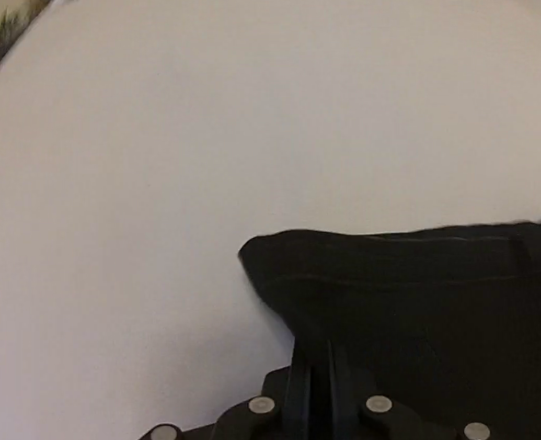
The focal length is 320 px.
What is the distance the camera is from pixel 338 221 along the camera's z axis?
147 mm

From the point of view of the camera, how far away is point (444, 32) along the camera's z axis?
0.788ft

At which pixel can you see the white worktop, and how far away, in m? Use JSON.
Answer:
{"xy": [211, 158], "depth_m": 0.178}

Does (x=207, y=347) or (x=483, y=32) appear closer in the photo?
(x=207, y=347)

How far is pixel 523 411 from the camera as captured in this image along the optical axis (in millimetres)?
88

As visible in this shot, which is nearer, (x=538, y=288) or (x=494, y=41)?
(x=538, y=288)

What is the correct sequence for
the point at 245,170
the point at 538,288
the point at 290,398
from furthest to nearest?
the point at 245,170 → the point at 538,288 → the point at 290,398

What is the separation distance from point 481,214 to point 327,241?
88mm

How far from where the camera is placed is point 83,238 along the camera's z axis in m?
0.165

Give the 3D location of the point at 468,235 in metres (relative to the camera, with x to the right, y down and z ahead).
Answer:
(0.088, 0.005, 0.124)

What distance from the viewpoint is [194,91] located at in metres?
0.210

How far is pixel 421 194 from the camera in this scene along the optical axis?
0.149 metres

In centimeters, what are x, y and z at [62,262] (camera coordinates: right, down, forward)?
(-12.5, 2.0, 16.1)

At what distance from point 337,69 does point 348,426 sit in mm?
214

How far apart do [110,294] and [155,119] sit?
11.7cm

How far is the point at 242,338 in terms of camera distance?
0.417ft

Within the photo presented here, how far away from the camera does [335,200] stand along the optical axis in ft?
0.504

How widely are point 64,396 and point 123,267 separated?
0.254ft
